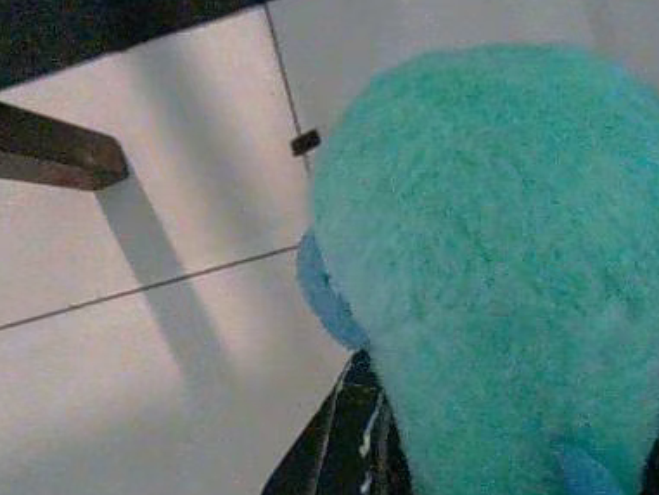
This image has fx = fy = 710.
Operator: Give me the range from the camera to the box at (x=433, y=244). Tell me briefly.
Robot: The camera can't see the box from here.
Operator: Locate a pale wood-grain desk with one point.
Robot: No pale wood-grain desk in view, so I can't say.
Operator: Locate a white tiled floor and estimate the distance from the camera (m).
Robot: (x=52, y=407), 0.693 m
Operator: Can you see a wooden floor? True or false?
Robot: false
